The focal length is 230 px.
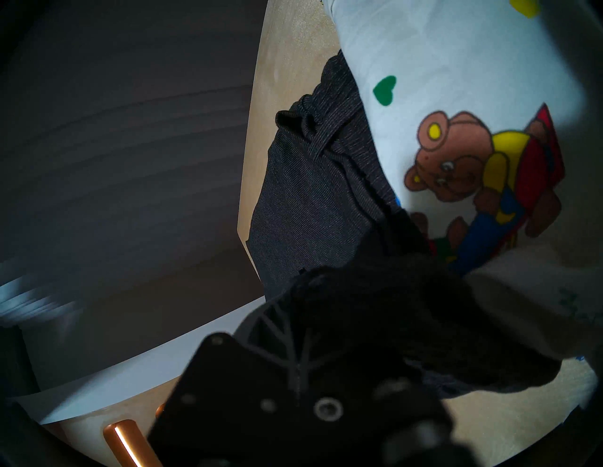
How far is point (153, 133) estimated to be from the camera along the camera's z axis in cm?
76.2

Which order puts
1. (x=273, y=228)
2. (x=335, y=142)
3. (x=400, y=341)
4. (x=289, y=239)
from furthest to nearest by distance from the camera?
(x=273, y=228), (x=289, y=239), (x=335, y=142), (x=400, y=341)

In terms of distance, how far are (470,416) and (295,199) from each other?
239 millimetres

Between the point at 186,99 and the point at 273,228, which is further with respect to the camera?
the point at 186,99

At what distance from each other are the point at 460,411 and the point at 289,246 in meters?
0.25

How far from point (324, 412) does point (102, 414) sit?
8.003 ft

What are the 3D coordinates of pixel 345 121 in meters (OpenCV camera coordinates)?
(0.030, -0.069, 0.138)

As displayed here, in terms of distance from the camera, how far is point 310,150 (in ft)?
0.53

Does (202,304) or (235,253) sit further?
(235,253)

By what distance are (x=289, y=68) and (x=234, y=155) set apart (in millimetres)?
957

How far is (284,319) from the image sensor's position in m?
0.09

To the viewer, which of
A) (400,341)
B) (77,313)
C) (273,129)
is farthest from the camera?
(77,313)

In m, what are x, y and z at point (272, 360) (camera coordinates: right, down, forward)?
(-0.008, 0.041, 0.071)

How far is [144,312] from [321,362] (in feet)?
7.88

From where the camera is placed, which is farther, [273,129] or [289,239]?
[289,239]

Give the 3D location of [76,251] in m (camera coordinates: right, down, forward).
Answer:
(-1.207, 0.102, 1.050)

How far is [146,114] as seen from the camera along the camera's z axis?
688mm

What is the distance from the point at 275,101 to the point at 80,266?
165.4 cm

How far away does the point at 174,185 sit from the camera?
3.454 feet

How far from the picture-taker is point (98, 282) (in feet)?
4.80

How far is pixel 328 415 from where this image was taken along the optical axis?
0.166 feet

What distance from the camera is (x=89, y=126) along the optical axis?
599mm

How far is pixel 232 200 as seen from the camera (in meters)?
1.42
